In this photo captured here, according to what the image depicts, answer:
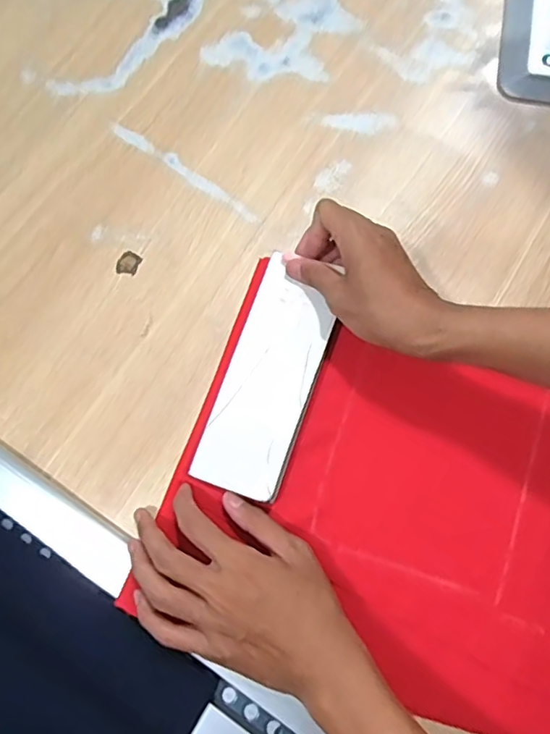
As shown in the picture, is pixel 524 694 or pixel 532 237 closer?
pixel 524 694

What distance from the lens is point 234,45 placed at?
0.597 meters

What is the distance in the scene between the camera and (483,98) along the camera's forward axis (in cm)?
55.6

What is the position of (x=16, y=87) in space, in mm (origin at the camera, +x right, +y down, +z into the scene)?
(-260, -281, 579)

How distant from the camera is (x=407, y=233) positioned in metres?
0.532

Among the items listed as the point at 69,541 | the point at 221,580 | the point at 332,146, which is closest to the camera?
the point at 221,580

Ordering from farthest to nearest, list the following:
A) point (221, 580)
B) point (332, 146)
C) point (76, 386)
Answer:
point (332, 146) → point (76, 386) → point (221, 580)

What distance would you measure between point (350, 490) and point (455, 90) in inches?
15.74

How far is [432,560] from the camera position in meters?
0.458

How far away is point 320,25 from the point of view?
23.94 inches

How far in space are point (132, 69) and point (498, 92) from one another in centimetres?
36.8

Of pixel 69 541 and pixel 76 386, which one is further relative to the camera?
pixel 76 386

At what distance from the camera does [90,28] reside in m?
0.604

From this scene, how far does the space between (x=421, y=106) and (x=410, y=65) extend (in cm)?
5.6

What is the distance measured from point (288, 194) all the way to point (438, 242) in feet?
0.484

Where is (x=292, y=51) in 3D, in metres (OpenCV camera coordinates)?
(0.018, -0.327, 0.596)

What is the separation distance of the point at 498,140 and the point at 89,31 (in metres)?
0.432

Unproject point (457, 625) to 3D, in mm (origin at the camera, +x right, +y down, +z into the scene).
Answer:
(140, 198, 442)

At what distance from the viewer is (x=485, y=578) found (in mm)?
452

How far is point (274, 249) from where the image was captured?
52.9 cm

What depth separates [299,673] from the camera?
389 millimetres

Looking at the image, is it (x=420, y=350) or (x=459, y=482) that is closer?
(x=420, y=350)

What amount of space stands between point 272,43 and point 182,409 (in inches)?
15.52
